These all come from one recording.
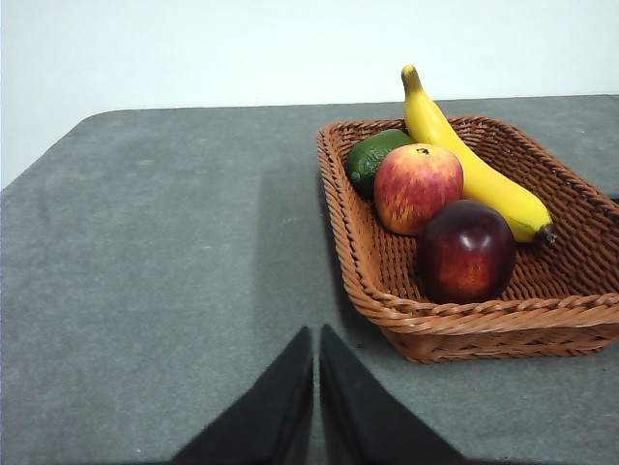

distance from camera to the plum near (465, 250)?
The depth of the plum near (465, 250) is 0.265 m.
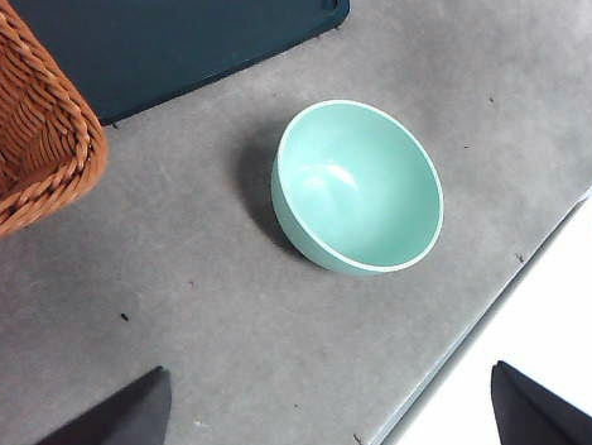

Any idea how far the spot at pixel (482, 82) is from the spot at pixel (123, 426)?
A string stretched from the spot at pixel (482, 82) to the spot at pixel (123, 426) would measure 0.522 m.
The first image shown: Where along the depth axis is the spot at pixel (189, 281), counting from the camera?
From the look of it, the spot at pixel (189, 281) is 0.328 m from the camera.
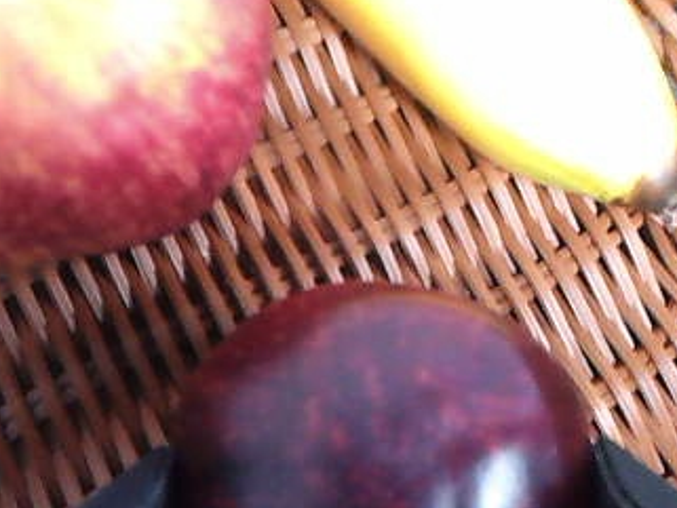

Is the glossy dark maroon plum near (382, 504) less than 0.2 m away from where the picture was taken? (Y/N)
Y
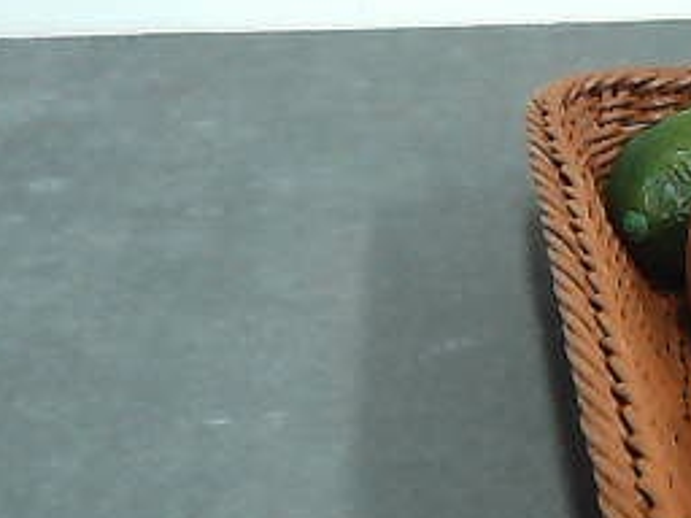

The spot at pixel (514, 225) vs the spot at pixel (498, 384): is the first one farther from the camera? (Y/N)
Y
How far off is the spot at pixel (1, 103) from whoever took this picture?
The estimated depth of the spot at pixel (1, 103) from the camera is 0.642 m.
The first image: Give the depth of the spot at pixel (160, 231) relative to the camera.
Looking through the camera, the spot at pixel (160, 231) is about 0.386 m away.
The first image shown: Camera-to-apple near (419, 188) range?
The apple near (419, 188) has a depth from the camera of 0.324 m.
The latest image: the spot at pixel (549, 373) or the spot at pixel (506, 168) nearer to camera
For the spot at pixel (549, 373) versus the spot at pixel (506, 168), closer to the camera is the spot at pixel (549, 373).
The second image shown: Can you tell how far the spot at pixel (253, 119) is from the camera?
Measured from the camera, the spot at pixel (253, 119) is 0.418 m away.
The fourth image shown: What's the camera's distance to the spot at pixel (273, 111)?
The estimated depth of the spot at pixel (273, 111) from the camera is 0.612 m.
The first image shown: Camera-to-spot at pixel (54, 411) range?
Relative to the camera, the spot at pixel (54, 411) sits at a depth of 0.235 m.
